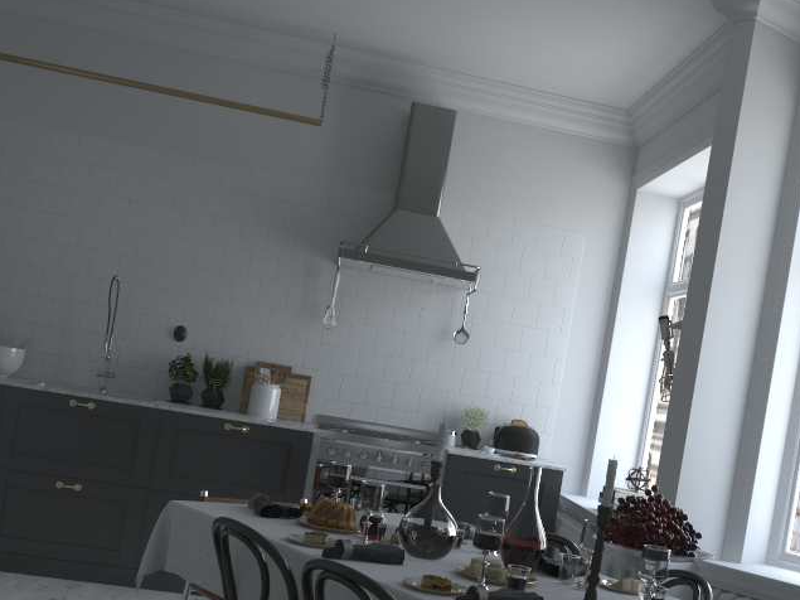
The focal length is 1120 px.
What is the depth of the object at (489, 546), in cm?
315.6
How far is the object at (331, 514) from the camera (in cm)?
392.3
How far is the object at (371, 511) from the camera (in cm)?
359.3
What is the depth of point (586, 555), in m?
3.470
